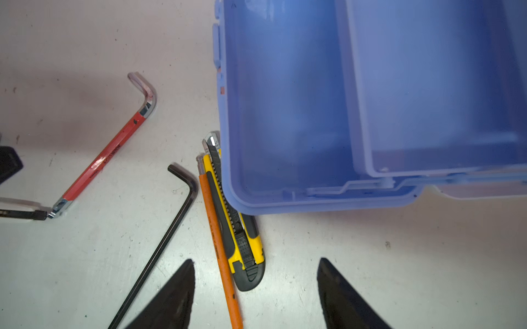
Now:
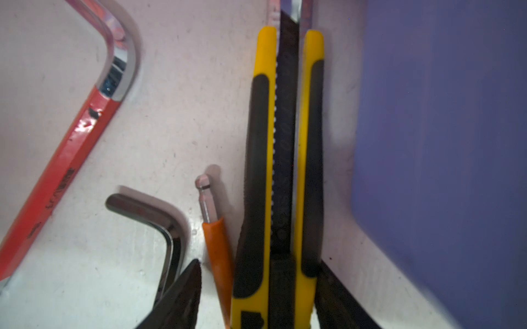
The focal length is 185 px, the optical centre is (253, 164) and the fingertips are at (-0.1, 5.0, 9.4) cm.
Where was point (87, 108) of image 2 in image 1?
[132, 119]
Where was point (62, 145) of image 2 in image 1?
[118, 134]
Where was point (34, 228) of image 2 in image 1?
[93, 173]
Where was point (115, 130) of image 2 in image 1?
[142, 130]
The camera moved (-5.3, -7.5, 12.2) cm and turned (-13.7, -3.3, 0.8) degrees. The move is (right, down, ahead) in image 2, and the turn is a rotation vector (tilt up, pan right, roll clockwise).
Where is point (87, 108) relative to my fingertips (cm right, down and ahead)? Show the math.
In image 1: (132, 119)
Lens distortion: small
With the camera's turn undone = (132, 119) rotated by (13.7, 3.3, -0.8) degrees = (136, 73)
Shift in x = 136 - 87 = 49 px
Pixels from centre = 136 - 253 = -117 px
Depth = (focal length * move right - pixels from centre * move ahead) / shift = (185 * (-5.3) - (-117) * 12.2) / 49 = (-980.5 - (-1427.4)) / 49 = 446.9 / 49 = 9.1 cm
Right of the camera ≈ -8.2 cm
Down from the camera ≈ -2.6 cm
From the fingertips = (right, down, depth) - fingertips = (-8.2, -2.6, 9.1) - (-0.1, 5.0, 9.4) = (-8.1, -7.6, -0.3) cm
Between the fingers? no
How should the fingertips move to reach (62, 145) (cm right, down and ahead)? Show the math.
In image 1: (118, 134)
Lens distortion: small
With the camera's turn undone = (118, 134) rotated by (13.7, 3.3, -0.8) degrees = (125, 90)
Shift in x = 125 - 62 = 63 px
Pixels from centre = 125 - 253 = -128 px
Depth = (focal length * move right - pixels from centre * move ahead) / shift = (185 * (-5.3) - (-128) * 12.2) / 63 = (-980.5 - (-1561.6)) / 63 = 581.1 / 63 = 9.2 cm
Right of the camera = (x - centre x) * depth / focal length = (62 - 253) * 9.2 / 185 = -9.5 cm
Down from the camera = (y - centre y) * depth / focal length = (145 - 164) * 9.2 / 185 = -0.9 cm
From the fingertips = (right, down, depth) - fingertips = (-9.5, -0.9, 9.2) - (-0.1, 5.0, 9.4) = (-9.4, -5.9, -0.2) cm
Between the fingers? no
